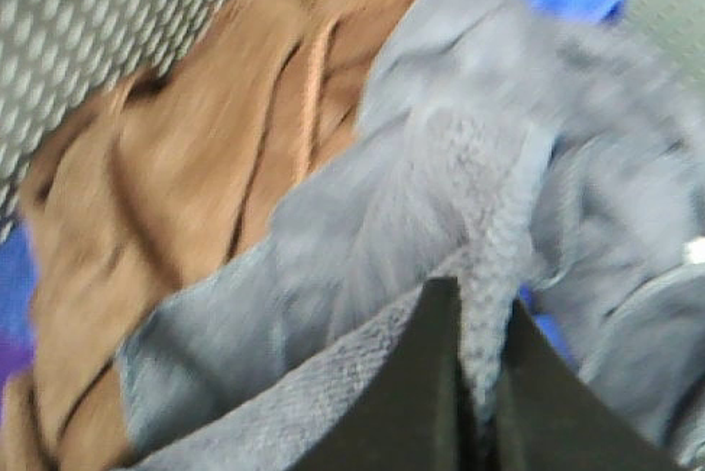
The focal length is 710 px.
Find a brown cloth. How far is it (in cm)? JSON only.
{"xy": [164, 176], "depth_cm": 24.8}
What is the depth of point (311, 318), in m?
0.250
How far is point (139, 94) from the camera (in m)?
0.259
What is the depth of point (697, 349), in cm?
28.2
